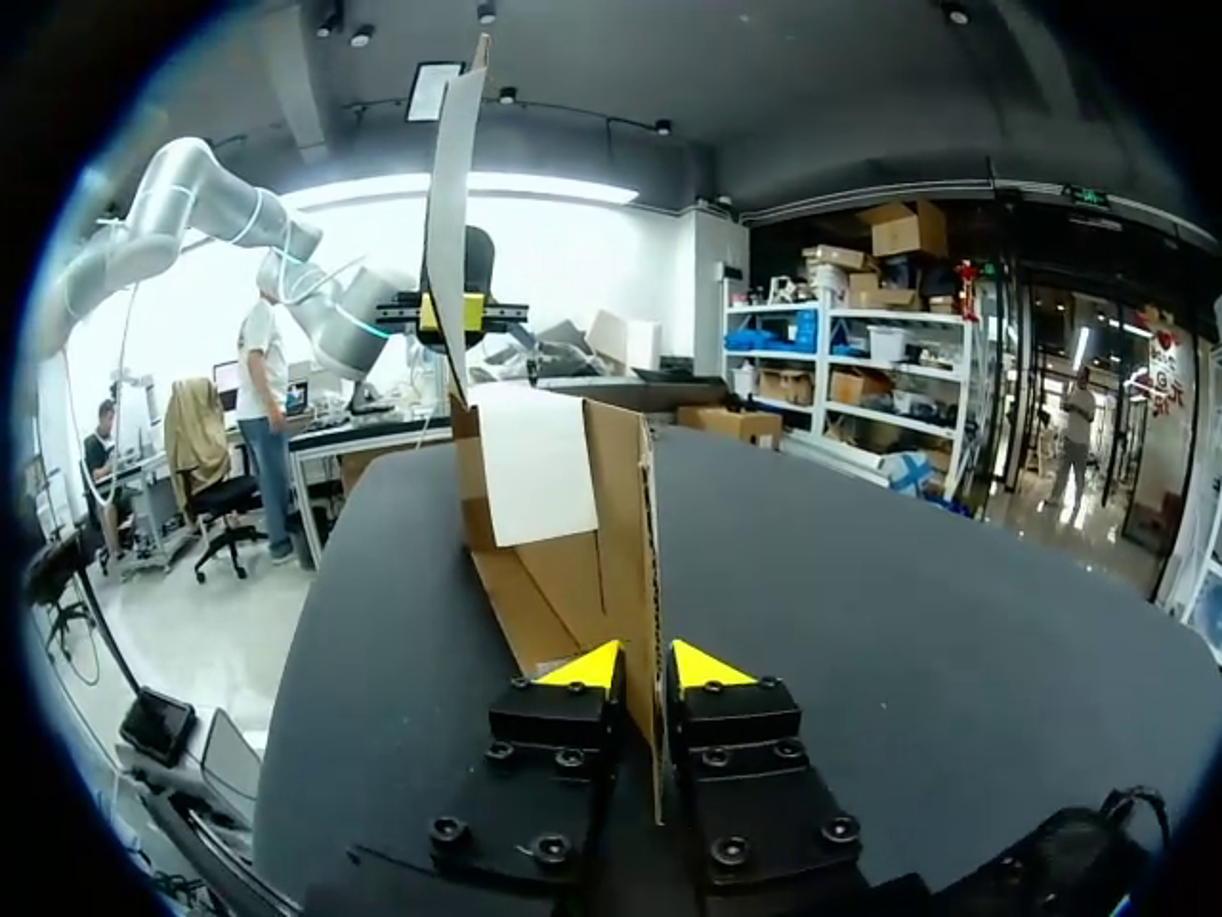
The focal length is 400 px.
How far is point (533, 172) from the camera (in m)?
2.386
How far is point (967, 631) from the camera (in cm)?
20.6
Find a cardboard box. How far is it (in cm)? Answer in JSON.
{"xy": [757, 428], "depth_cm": 216.0}
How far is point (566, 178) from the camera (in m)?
2.445
